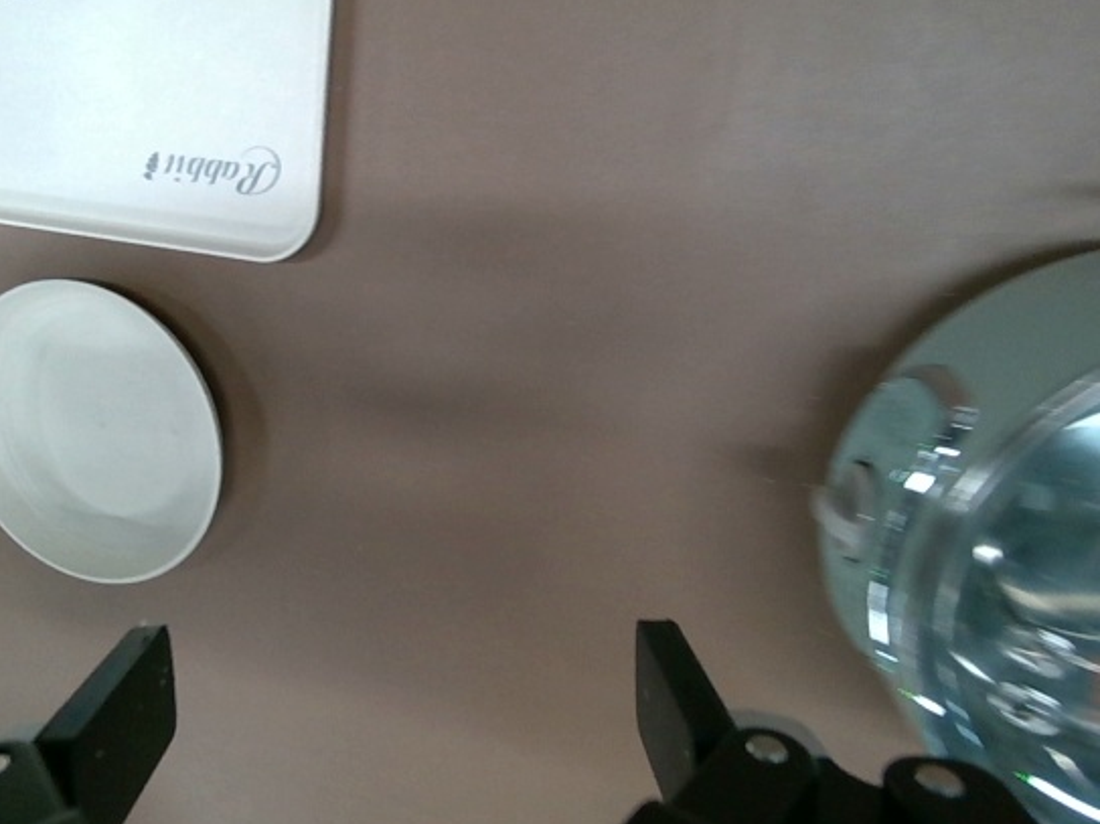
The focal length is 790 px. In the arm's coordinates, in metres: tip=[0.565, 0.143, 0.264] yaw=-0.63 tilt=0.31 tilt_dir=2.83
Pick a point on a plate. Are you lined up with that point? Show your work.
Plate: pixel (84, 418)
Going straight down, the gripper lands at: (577, 360)
Gap right in the picture ~ -0.319 m
Gap up in the picture ~ -0.053 m
Picture right, in the arm's axes = (cos(yaw), sin(yaw)) = (cos(-0.63), sin(-0.63)) = (0.808, -0.589)
Picture up, in the arm's axes = (-sin(yaw), cos(yaw)) = (0.589, 0.808)
Move = gap right * picture right + gap up * picture up = -0.319 * (0.808, -0.589) + (-0.053) * (0.589, 0.808) = (-0.289, 0.145) m
Goal = tip + move = (0.565, 0.143) + (-0.289, 0.145) = (0.276, 0.288) m
Length of the move = sqrt((-0.289)**2 + 0.145**2) = 0.323 m
Lined up (within 0.02 m)? 0.323 >= 0.02, so no
